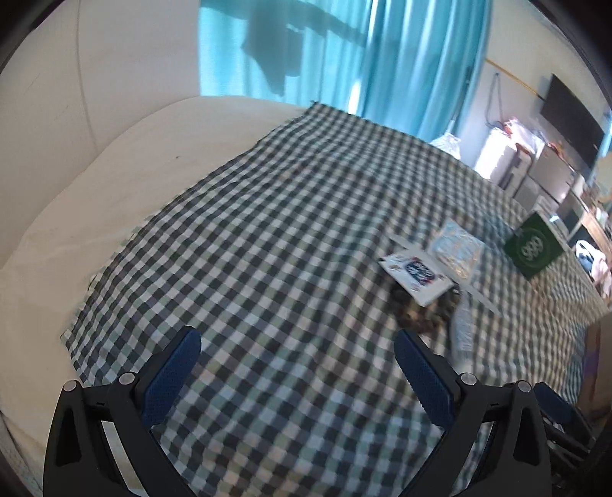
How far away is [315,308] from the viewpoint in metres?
0.20

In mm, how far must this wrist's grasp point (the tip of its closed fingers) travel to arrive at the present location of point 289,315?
63

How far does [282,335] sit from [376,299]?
89mm

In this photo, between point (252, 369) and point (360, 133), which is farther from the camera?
point (360, 133)

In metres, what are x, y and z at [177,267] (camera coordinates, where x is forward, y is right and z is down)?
(0.209, -0.116, 0.004)

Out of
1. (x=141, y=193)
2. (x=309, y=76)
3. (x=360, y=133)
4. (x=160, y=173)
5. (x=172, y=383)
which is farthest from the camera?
(x=309, y=76)

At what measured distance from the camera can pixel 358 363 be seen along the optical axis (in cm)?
16.8

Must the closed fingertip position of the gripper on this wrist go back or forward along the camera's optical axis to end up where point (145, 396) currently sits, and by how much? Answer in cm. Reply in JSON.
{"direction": "back", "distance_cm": 7.5}

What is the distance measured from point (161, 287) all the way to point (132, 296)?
33 mm

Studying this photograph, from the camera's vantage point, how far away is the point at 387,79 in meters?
1.39

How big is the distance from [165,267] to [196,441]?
0.16m

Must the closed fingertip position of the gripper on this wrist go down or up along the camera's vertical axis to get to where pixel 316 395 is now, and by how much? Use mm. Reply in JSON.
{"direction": "down", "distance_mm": 61}

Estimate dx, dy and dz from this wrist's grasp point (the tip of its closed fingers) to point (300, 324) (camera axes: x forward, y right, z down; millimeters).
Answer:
(57, 3, 16)

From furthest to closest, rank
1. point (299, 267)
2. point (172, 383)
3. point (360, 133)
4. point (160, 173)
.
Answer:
point (360, 133), point (160, 173), point (299, 267), point (172, 383)

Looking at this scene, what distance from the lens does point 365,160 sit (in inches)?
12.96

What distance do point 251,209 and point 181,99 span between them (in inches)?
19.50

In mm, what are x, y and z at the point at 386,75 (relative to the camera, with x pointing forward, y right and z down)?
(1369, 731, -1521)

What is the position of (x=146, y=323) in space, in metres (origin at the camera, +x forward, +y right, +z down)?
(0.170, -0.130, 0.053)

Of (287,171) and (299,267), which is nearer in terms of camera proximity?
(299,267)

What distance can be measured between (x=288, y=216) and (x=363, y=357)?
0.16 meters

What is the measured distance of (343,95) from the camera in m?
1.46

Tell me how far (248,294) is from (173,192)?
0.18 m

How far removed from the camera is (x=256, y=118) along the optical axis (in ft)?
1.29

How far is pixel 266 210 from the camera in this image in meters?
0.26

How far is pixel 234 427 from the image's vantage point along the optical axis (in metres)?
0.13

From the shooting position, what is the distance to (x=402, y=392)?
0.15m
